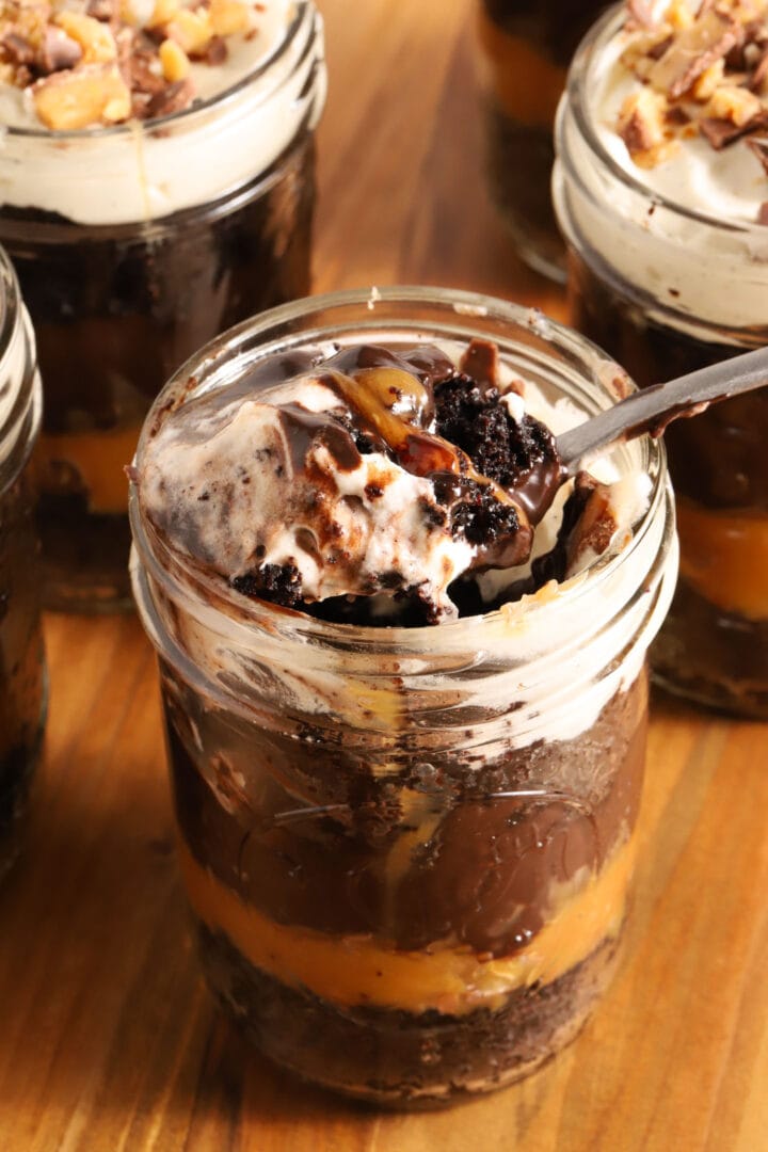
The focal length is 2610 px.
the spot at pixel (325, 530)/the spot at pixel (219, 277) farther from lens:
spot at pixel (219, 277)
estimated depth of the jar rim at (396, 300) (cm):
37
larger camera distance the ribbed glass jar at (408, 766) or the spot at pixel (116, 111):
spot at pixel (116, 111)
